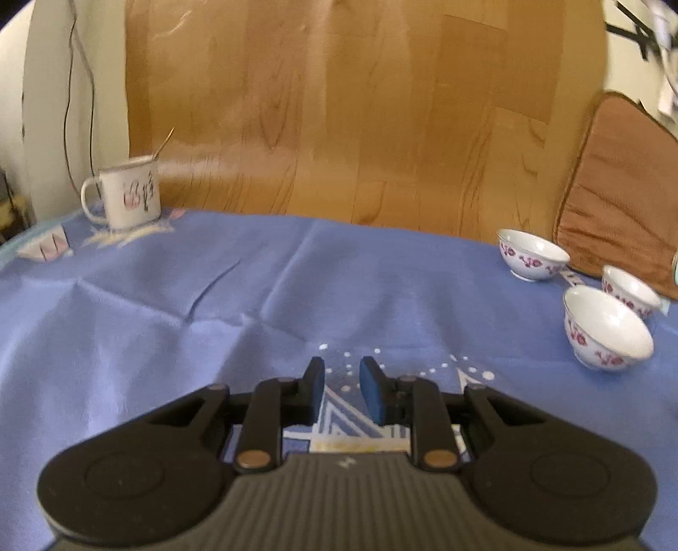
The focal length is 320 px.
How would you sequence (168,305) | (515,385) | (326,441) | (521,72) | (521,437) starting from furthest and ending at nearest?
1. (521,72)
2. (168,305)
3. (515,385)
4. (326,441)
5. (521,437)

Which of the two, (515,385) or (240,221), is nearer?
(515,385)

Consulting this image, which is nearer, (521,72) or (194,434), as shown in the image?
(194,434)

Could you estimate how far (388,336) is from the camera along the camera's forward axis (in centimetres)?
20.5

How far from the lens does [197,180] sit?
16.59 inches

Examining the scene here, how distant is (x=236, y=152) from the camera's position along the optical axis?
41.4 centimetres

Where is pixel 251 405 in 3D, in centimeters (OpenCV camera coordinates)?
(-2.6, 3.2, 8.0)

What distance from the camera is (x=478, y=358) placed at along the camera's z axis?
19.1 cm

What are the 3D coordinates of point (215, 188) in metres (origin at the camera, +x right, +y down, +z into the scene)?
(-0.193, -0.149, 0.419)

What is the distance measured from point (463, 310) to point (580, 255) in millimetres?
298

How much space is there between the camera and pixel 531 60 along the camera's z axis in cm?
28.6

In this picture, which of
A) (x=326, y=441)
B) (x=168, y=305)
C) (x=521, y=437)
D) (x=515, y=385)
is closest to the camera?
(x=521, y=437)

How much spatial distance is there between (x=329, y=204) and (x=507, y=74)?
31.3 cm

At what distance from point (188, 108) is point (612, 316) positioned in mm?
586

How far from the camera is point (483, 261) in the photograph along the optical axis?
1.066ft

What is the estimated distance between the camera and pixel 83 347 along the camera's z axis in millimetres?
156

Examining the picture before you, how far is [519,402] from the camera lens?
0.081 metres

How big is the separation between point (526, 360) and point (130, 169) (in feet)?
1.477

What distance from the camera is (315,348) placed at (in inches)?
7.45

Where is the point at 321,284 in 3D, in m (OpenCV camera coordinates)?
(-0.020, -0.005, 0.252)

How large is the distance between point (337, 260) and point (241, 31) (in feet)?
1.186

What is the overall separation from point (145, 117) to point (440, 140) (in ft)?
1.529

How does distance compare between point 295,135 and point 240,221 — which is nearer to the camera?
point 240,221
